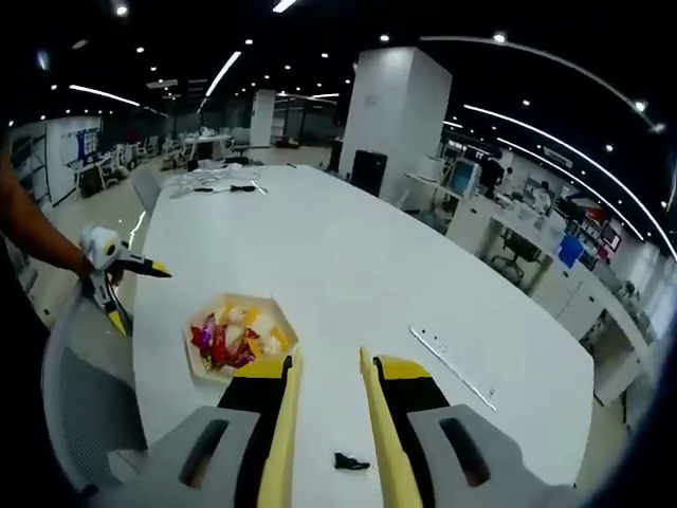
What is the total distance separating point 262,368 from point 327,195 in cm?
117.4

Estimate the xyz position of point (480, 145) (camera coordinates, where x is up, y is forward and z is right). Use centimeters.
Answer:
(310.9, 455.9, 399.6)

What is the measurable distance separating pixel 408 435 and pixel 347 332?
1.361ft

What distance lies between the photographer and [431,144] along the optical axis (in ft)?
8.99

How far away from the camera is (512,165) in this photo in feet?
13.61

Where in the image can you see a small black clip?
(349, 461)

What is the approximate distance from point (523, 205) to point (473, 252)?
2.452 feet

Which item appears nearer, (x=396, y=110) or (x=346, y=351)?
(x=346, y=351)

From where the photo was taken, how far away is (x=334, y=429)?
0.28 m

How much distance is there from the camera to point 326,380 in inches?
13.84

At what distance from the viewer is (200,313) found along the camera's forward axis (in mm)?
379

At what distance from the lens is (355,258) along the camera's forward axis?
694mm

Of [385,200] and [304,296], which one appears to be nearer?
[304,296]

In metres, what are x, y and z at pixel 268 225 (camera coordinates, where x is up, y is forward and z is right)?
(0.122, 0.786, -0.242)

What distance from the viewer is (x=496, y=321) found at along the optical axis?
1.737ft

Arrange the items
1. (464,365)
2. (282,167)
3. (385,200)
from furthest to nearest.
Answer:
(385,200) → (282,167) → (464,365)

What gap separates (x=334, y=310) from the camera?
1.641ft

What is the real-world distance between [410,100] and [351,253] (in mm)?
2552
